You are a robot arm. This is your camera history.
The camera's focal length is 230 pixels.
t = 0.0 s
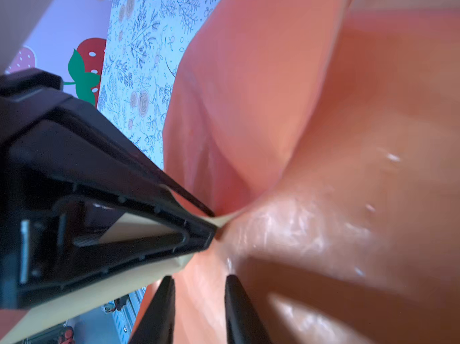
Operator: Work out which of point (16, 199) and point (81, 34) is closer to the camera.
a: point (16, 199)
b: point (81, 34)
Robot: a
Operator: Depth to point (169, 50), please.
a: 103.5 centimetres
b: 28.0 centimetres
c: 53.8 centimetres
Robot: b
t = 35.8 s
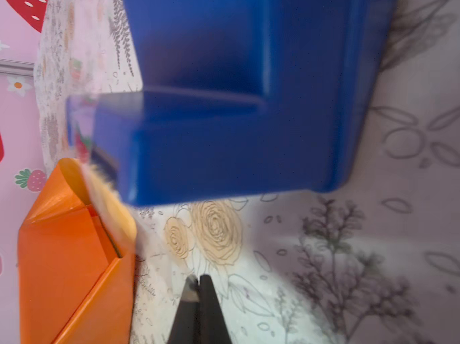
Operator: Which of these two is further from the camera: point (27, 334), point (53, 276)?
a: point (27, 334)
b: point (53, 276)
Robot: b
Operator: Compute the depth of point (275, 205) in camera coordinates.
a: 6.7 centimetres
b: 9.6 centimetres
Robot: b
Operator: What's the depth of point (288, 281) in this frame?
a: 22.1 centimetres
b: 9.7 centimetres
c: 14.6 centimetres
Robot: b
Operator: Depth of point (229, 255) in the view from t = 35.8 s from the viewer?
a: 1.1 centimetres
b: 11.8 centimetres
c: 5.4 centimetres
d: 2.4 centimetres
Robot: b
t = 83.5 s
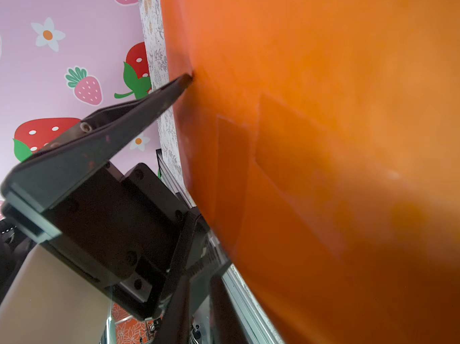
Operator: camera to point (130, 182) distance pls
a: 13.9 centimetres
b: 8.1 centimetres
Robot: a
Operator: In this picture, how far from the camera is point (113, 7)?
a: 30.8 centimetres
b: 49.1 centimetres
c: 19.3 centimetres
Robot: b
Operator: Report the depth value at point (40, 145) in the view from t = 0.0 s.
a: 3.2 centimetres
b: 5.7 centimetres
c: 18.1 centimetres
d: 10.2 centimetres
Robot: b
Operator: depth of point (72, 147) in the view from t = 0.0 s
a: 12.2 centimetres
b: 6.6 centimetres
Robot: b
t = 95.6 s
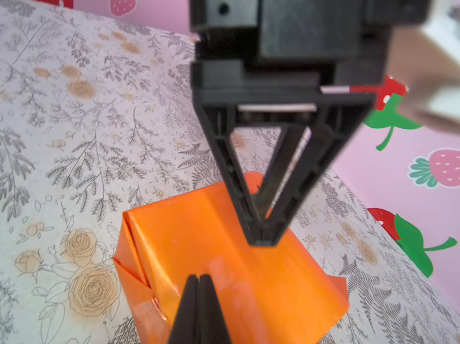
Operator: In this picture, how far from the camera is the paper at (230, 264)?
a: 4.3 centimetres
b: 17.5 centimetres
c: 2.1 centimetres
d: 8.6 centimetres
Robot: b
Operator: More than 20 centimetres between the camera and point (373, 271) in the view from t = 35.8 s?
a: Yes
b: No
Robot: b
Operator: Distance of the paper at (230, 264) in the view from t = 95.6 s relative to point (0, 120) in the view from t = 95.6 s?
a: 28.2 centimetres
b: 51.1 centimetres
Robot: a
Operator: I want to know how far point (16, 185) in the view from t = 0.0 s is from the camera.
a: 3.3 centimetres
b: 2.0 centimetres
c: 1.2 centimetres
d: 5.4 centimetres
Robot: d
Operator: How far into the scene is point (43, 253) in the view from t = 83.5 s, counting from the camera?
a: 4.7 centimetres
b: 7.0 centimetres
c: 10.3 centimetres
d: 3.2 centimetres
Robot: c
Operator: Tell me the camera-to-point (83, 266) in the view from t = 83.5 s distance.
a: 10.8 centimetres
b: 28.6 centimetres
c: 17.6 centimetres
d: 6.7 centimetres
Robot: a
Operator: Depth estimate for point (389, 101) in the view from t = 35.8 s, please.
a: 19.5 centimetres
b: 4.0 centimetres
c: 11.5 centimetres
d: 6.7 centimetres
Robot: d
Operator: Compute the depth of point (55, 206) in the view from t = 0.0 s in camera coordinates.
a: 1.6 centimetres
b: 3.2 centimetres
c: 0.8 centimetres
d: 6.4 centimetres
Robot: d
